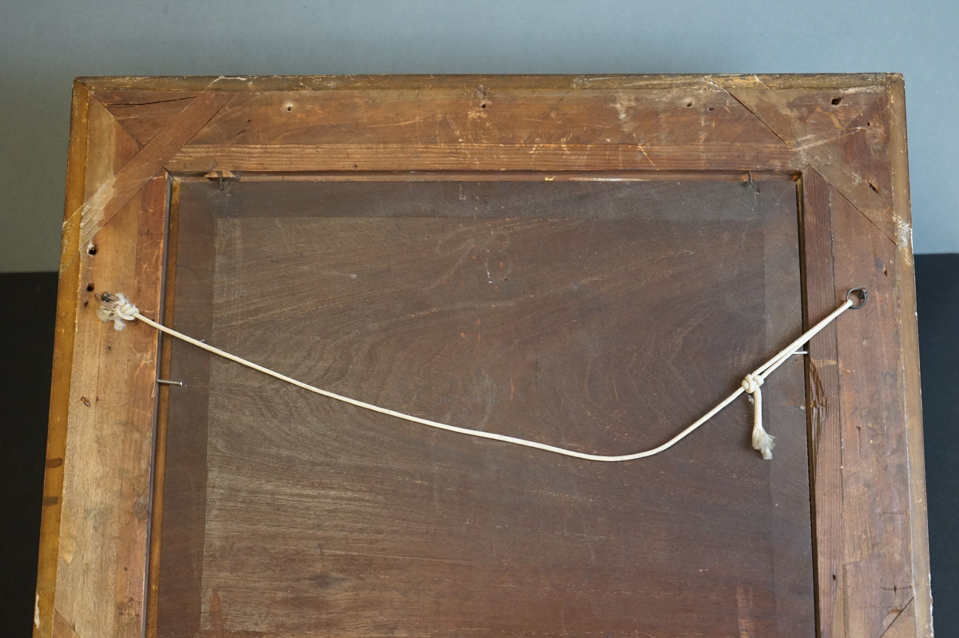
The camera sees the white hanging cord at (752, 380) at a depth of 396 millimetres.
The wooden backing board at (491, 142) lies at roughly 417 millimetres from the camera.
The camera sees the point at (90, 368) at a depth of 408 millimetres.
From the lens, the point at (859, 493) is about 396 millimetres away.
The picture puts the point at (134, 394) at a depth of 405 millimetres.
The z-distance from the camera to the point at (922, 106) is 510 millimetres.
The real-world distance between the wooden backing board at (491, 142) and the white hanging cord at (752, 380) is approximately 186 millimetres.
